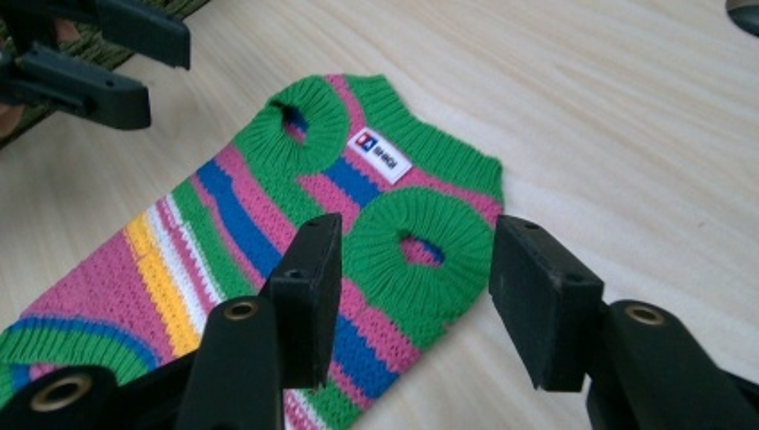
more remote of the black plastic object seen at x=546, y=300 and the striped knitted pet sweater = striped knitted pet sweater
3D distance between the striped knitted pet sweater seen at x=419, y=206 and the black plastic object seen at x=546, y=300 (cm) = 9.9
